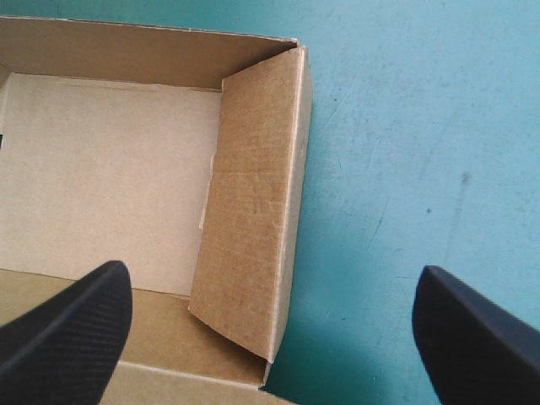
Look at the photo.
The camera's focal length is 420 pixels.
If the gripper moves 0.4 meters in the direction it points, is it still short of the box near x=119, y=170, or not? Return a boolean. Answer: false
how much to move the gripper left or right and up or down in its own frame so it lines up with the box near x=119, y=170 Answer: The gripper should go 13.2 centimeters left and 4.6 centimeters down.
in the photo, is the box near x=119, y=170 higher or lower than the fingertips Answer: The box near x=119, y=170 is higher in the photo.
